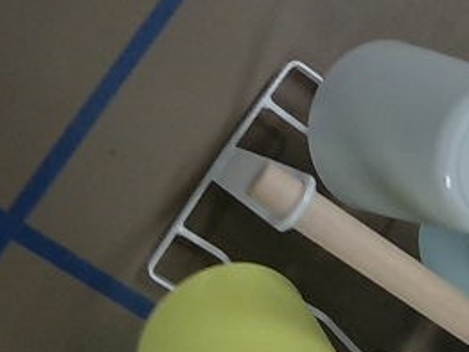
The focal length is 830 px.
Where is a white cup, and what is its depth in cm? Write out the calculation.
Position in the image: (421, 135)
Opposite edges: (413, 220), (459, 59)
Apparent span = sqrt((459 - 413)^2 + (220 - 59)^2) = 167 px
Real span: about 6.2 cm
Depth = focal length * real span / apparent span = 830 * 6.2 / 167 = 30.8 cm
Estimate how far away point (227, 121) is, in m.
0.431
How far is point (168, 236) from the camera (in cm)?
41.6
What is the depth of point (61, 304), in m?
0.411
